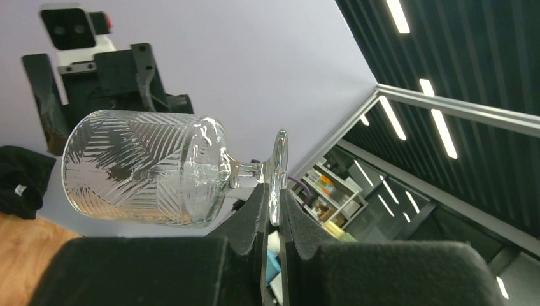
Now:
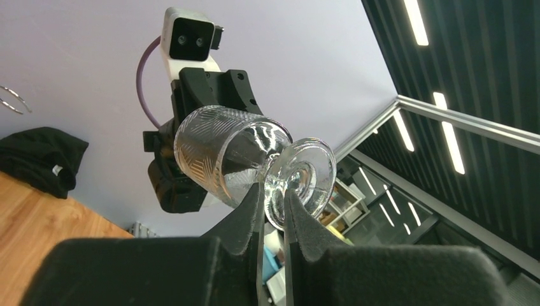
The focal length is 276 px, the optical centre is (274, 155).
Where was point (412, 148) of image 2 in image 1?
[403, 137]
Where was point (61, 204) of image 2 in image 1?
[28, 226]
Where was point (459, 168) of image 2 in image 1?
[452, 153]
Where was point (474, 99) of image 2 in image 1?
[460, 84]
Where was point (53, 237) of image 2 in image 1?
[17, 261]
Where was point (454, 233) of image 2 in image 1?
[452, 217]
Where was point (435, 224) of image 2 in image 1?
[433, 210]
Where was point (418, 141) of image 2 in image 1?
[409, 130]
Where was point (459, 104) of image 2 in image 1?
[446, 89]
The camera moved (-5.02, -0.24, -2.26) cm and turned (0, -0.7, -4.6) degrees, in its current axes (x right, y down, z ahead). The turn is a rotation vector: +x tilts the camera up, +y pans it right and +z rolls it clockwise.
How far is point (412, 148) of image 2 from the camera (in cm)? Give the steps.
Same point in image 1: (403, 137)
Lens distortion: small
Without the rotation = (403, 137) rotated by (0, 0.7, 4.6) degrees = (408, 147)
Disparity in x = 408 - 412 = -4 px, too small to triangulate
Depth by eye ~ 373.5 cm
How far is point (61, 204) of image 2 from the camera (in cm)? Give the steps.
Same point in image 1: (28, 226)
Lens distortion: small
Without the rotation = (28, 226) rotated by (0, 0.7, 4.6) degrees = (29, 206)
Disparity in x = 29 - 61 = -32 px
Pixels from centre = 29 - 274 = -245 px
Depth = (focal length * move right - pixels from centre * move ahead) / disparity = (276 * (-5.02) - (-245) * (-2.26)) / (-32) = (-1385.52 - 553.7) / (-32) = -1939.22 / (-32) = 60.6 cm
